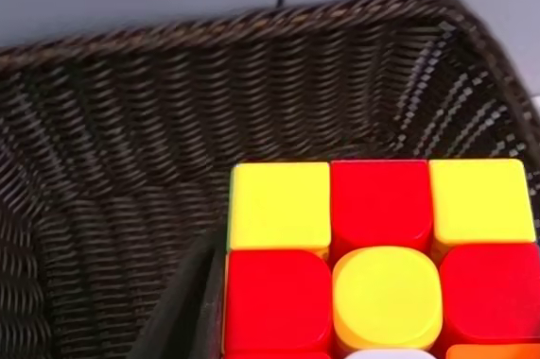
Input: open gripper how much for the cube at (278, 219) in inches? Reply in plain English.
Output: Just about 0.8in.
